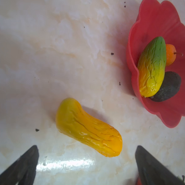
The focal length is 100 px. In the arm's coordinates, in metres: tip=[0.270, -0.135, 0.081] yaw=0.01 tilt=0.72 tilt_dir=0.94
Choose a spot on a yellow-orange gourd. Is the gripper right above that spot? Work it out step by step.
Yellow-orange gourd: at (89, 128)
Where the gripper would land: (70, 139)
Offset right in the image ~ 0.023 m
Offset up in the image ~ 0.011 m
Image right, in the arm's axes = (cos(yaw), sin(yaw)) = (cos(0.01), sin(0.01)) = (1.000, 0.010)
Image up, in the arm's axes = (-sin(yaw), cos(yaw)) = (-0.010, 1.000)
Move = offset right * image right + offset up * image up = 0.023 * (1.000, 0.010) + 0.011 * (-0.010, 1.000) = (0.023, 0.011) m
Goal = tip + move = (0.270, -0.135) + (0.023, 0.011) = (0.293, -0.124) m
Length of the move = sqrt(0.023**2 + 0.011**2) = 0.025 m
Lined up (within 0.02 m)? 0.025 >= 0.02, so no
